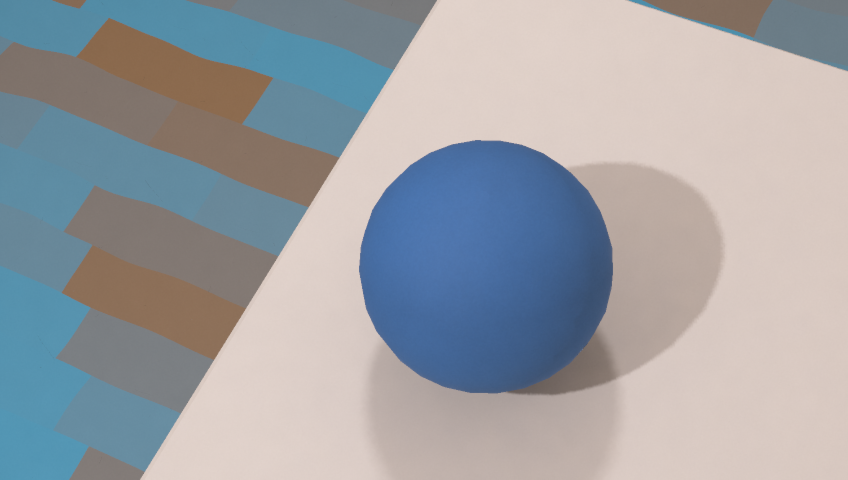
From the viewpoint of this photo, the ball located at (486, 266) is 367 millimetres away.
Of the two, point (531, 165) and point (366, 190), the farther is point (366, 190).
The Euclidean distance from point (366, 190) to the ball located at (486, 266) measures 97 millimetres.
Of point (578, 276) and point (157, 172), the more remote from the camera is point (157, 172).
Looking at point (388, 223) and point (260, 292), the camera sits closer to point (388, 223).
In this image, the depth of point (541, 411) is roughly 414 millimetres.
